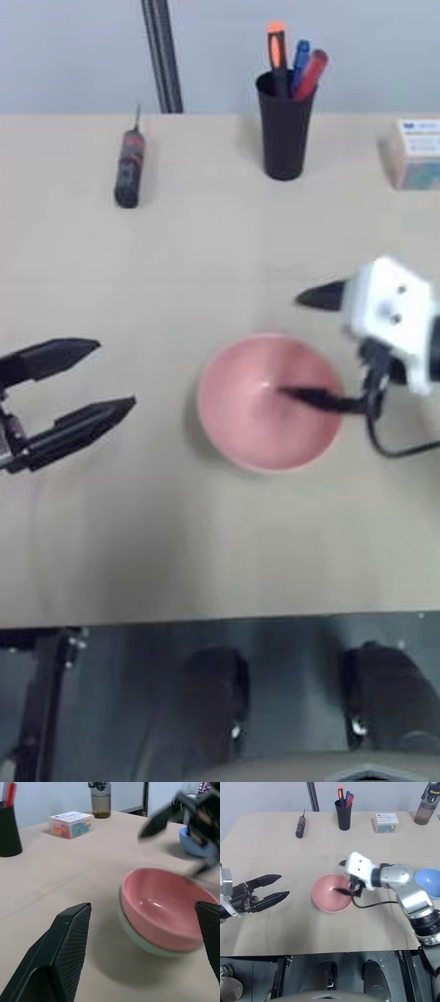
Operator: From the camera's viewpoint, is the spot at pixel column 11, row 792 closer in than the spot at pixel column 99, row 975?
A) Yes
B) No
Robot: B) No
Operator: Please estimate how far the spot at pixel column 99, row 975 lies from the green bowl located at column 139, row 940.
A) 12.1 cm
B) 6.6 cm
Robot: B) 6.6 cm
Operator: Distance from camera: which is greater, the spot at pixel column 59, row 882 or the spot at pixel column 124, row 890?
A) the spot at pixel column 59, row 882
B) the spot at pixel column 124, row 890
Robot: A) the spot at pixel column 59, row 882
Operator: please estimate depth for the green bowl located at column 139, row 940
A) 90.7 cm
B) 20.5 cm
C) 43.1 cm
Robot: B) 20.5 cm
